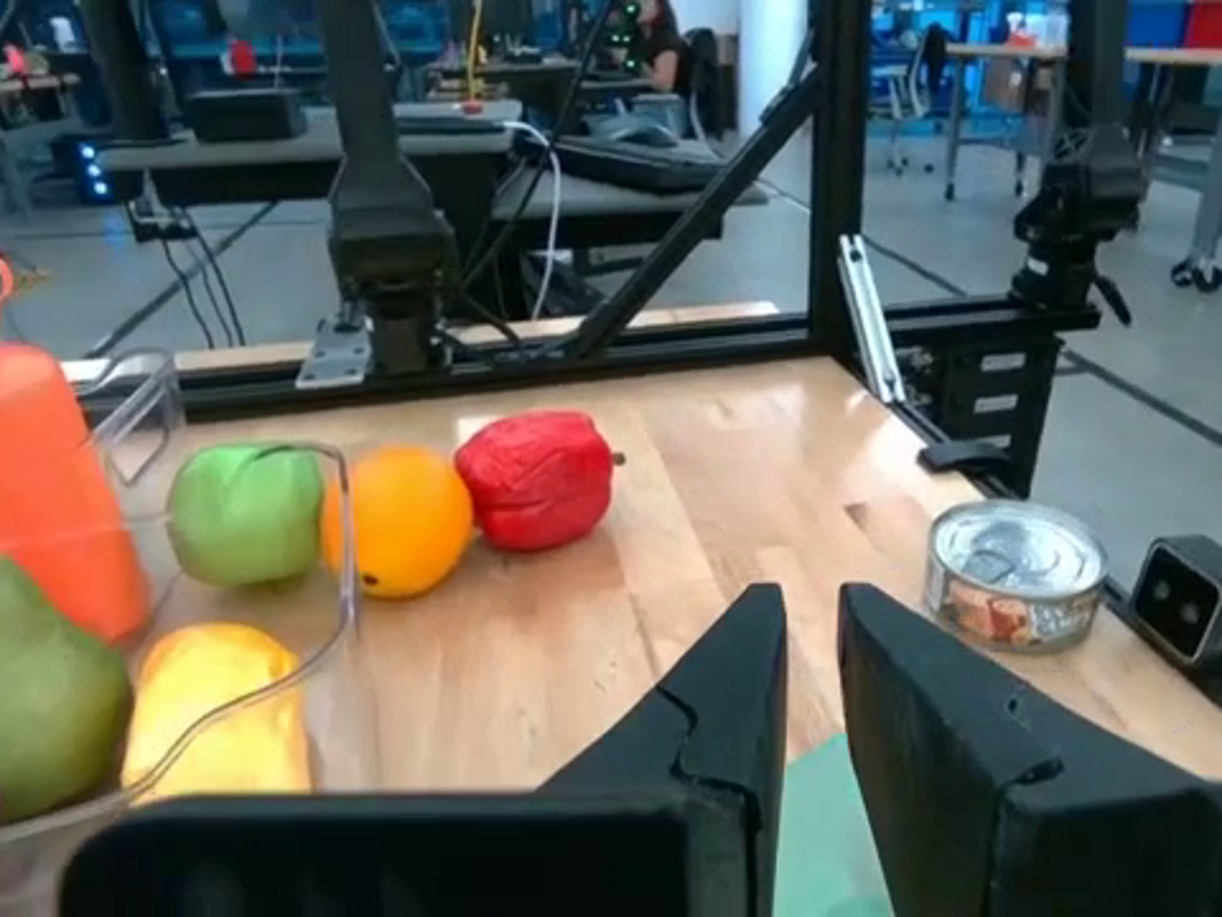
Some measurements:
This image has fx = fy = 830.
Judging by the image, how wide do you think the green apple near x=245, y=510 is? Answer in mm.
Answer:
About 71 millimeters.
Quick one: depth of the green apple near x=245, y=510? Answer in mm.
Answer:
It's roughly 393 millimeters from the lens.
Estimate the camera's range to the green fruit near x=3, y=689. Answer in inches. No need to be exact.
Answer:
Close to 11 inches.
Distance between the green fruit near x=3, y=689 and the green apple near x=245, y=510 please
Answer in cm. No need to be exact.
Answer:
13 centimeters or so.
